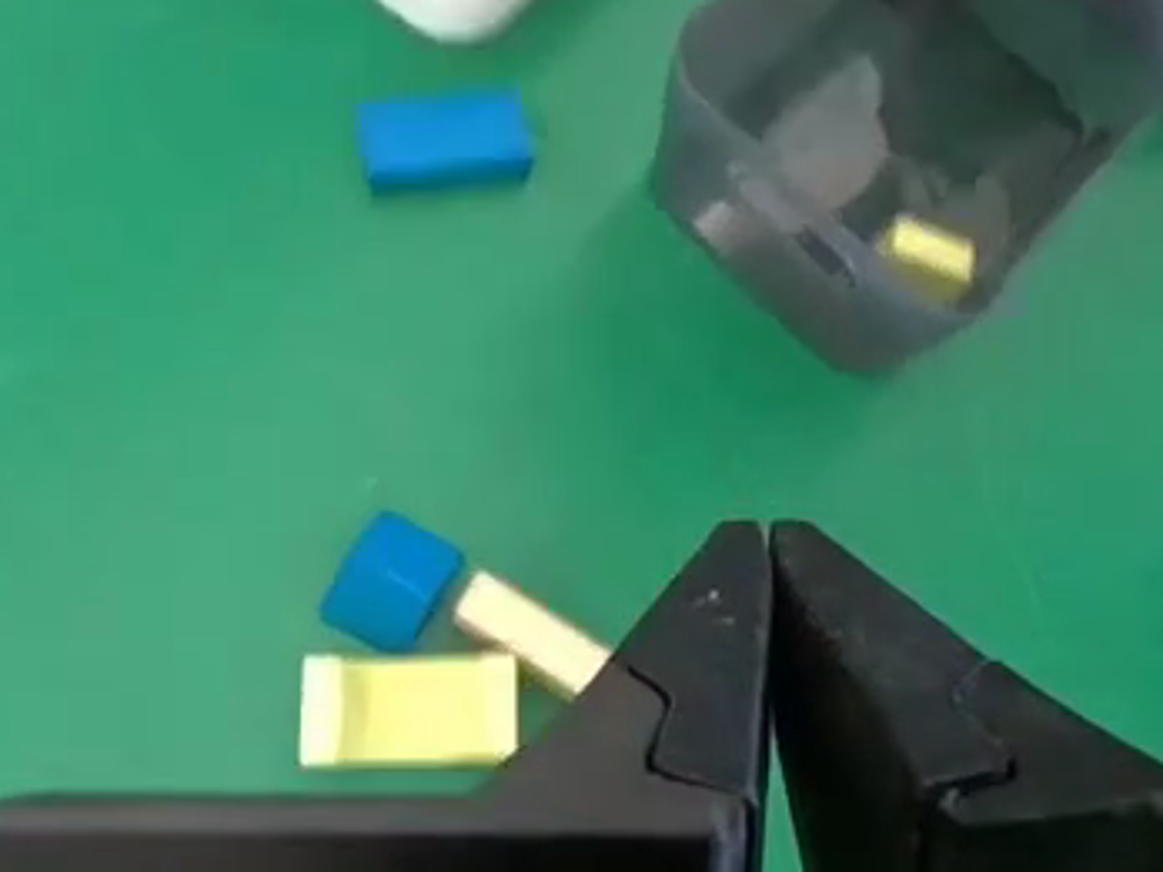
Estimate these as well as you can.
<question>If air were blown at the yellow block seen at 406,713 from the photo's middle outward, which way would the yellow block seen at 406,713 be pushed, left or right?
A) right
B) left</question>
<answer>B) left</answer>
<question>If a spotlight crossed the photo starting at the left edge, would it light the yellow block seen at 406,713 before or after lighting the centre?
A) before
B) after</question>
<answer>A) before</answer>
